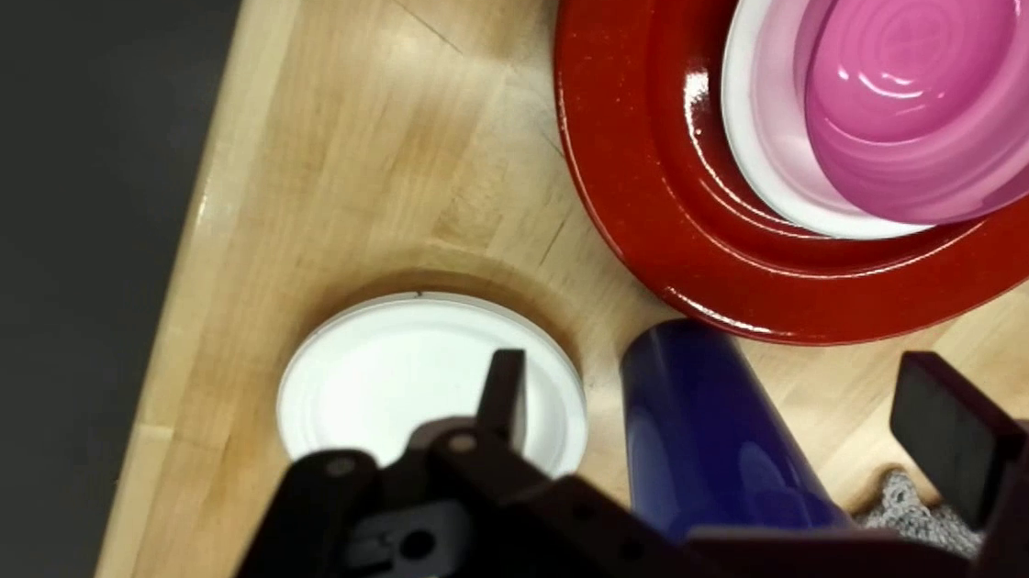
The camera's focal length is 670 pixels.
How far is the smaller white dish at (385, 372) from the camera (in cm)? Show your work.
True size ≈ 14.0 cm
Edges: (286, 371), (582, 390)
Size in pixels = √((582 - 286)² + (390 - 371)²) = 297 px
Depth = focal length · true size / size in pixels = 670 · 14.0 / 297 = 31.6 cm
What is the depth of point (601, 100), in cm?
26.0
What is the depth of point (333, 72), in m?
0.265
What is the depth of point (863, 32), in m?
0.265
